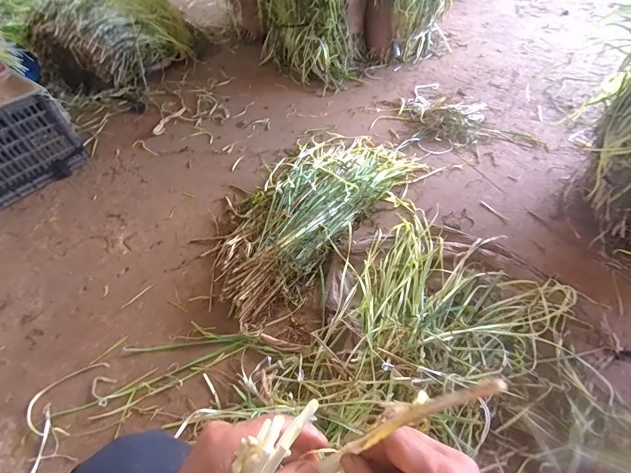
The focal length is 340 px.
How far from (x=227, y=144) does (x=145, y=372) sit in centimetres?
93.5

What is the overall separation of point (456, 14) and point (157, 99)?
1909 mm

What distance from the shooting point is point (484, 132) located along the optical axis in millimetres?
1310

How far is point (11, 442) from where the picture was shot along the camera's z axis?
746 mm

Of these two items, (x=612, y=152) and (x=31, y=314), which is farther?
(x=31, y=314)

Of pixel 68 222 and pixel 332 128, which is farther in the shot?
pixel 332 128

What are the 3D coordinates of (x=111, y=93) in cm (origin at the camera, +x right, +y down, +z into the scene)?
(-106.3, -74.4, 177.7)

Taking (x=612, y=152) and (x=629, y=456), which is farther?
(x=612, y=152)

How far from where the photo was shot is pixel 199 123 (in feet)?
5.057

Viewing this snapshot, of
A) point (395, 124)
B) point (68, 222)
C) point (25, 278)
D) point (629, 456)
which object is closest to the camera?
point (629, 456)

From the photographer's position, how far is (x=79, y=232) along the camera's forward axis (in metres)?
1.140

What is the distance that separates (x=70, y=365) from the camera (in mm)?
844

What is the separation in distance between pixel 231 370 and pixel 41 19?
1.867 meters

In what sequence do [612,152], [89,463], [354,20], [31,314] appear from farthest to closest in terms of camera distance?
[354,20] → [31,314] → [612,152] → [89,463]

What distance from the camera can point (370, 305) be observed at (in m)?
0.844

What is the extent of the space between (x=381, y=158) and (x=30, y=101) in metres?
1.252

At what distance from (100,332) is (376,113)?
1286 mm

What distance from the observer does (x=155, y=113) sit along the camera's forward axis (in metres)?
1.639

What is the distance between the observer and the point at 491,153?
4.062ft

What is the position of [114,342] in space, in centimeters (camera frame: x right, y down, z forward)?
(-51.6, 27.1, 87.4)

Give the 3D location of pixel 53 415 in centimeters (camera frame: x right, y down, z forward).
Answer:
(-58.8, 40.3, 76.5)

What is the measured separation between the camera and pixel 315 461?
235 millimetres

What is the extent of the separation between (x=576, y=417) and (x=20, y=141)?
5.963 feet
